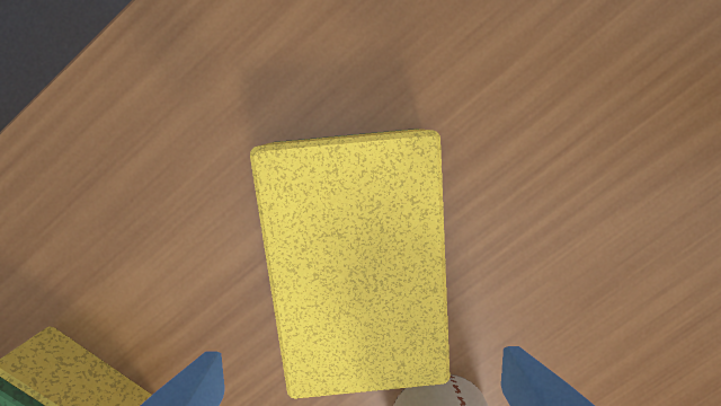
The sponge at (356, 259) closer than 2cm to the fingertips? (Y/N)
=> N
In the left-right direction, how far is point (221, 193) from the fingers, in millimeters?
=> left: 66
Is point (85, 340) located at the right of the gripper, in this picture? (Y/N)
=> N
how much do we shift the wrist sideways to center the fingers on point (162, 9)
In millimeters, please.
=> left: 84
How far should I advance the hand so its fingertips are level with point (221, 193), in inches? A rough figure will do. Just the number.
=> 3
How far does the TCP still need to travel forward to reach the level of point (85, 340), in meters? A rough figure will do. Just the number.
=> 0.08
